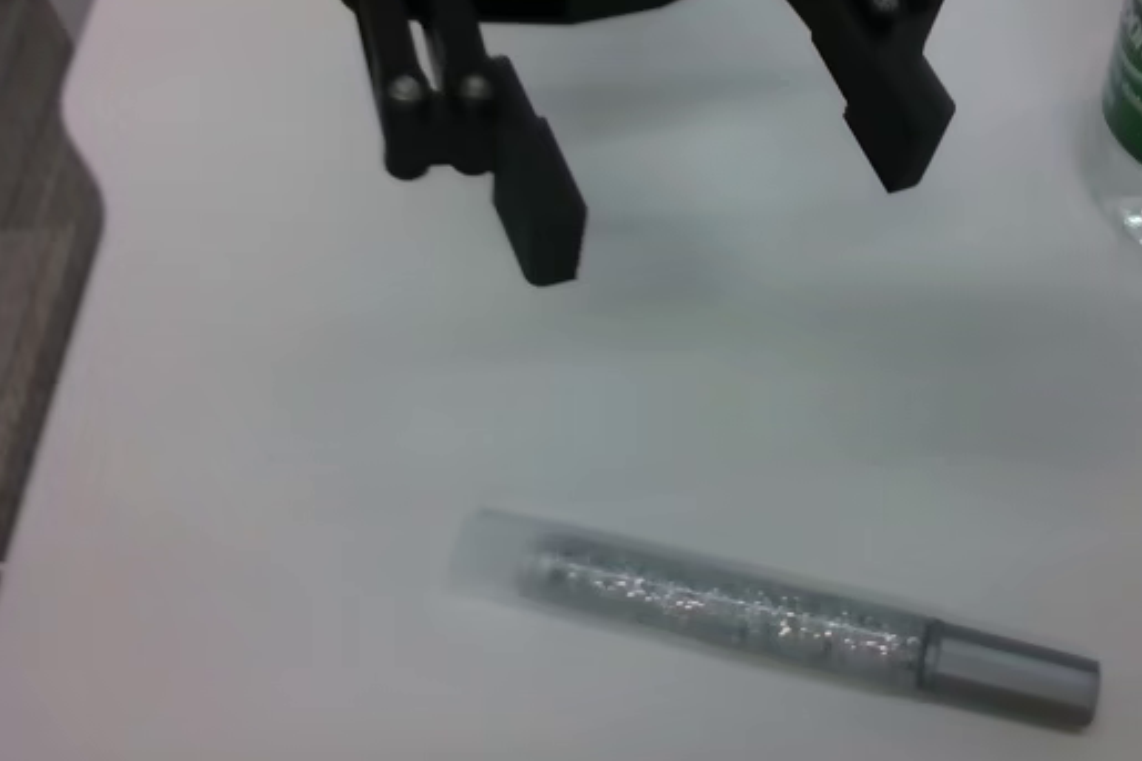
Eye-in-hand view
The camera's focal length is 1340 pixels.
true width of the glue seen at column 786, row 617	0.6 inches
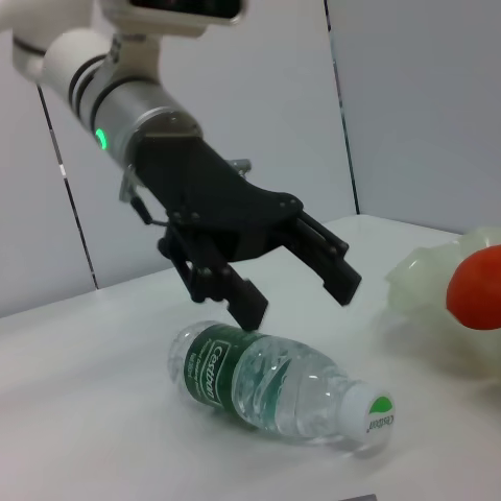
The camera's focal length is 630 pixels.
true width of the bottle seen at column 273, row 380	2.4 inches
